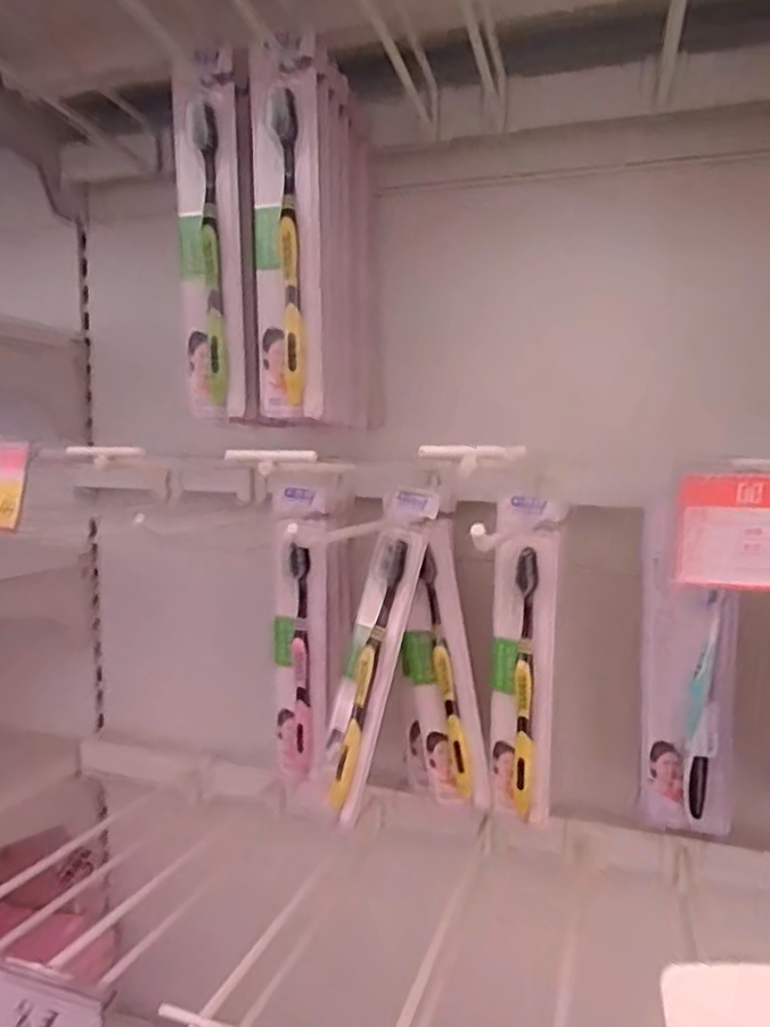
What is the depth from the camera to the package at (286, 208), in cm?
45.0
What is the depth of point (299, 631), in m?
0.523
